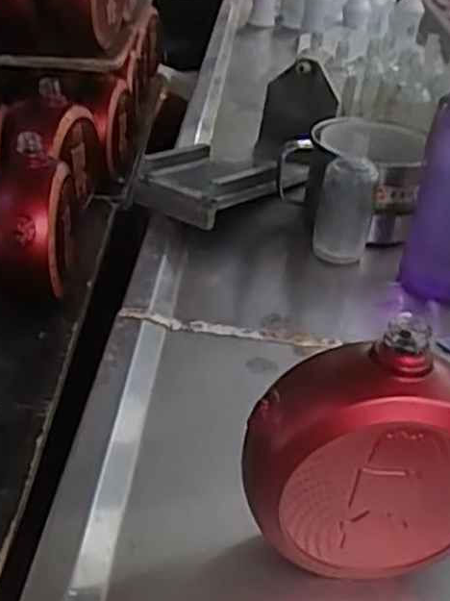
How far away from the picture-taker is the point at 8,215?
676 millimetres

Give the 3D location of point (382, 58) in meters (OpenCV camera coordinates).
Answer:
(0.222, -0.342, 1.120)

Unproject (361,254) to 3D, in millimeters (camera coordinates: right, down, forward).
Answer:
(136, -46, 778)

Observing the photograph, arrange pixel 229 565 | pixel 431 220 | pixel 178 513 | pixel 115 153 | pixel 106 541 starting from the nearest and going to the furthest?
pixel 229 565 < pixel 106 541 < pixel 178 513 < pixel 431 220 < pixel 115 153

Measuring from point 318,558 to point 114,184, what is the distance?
70.6 centimetres

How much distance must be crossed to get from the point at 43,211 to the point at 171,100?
136.9cm

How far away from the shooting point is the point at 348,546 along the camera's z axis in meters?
0.42

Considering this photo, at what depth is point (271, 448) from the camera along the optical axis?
398 mm

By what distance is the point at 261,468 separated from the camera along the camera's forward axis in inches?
15.96

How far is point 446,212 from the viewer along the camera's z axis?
719 millimetres

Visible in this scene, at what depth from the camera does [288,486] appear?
1.290 feet

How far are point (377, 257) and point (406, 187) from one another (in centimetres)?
7.6

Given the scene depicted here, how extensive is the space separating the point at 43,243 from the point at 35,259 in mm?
18

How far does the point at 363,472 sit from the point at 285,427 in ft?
0.15

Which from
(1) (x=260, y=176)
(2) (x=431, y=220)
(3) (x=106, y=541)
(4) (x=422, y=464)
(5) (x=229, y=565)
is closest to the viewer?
(4) (x=422, y=464)

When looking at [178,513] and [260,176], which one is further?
[260,176]

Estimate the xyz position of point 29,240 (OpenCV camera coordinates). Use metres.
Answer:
(-0.173, -0.053, 0.676)

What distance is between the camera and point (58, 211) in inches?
28.26

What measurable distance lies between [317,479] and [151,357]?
0.798ft

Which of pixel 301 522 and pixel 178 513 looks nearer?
pixel 301 522

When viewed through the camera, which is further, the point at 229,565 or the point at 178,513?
the point at 178,513

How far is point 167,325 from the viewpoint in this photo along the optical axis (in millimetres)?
646

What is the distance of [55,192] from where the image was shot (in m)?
0.71
